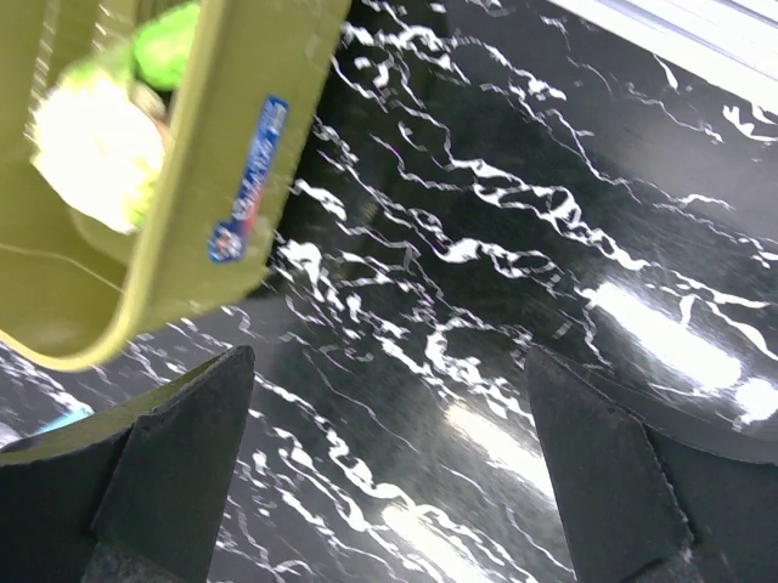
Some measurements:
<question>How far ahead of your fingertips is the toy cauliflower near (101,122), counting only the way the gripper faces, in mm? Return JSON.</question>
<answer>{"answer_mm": 249}</answer>
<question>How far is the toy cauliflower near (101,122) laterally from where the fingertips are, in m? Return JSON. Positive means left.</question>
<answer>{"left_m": 0.218}</answer>
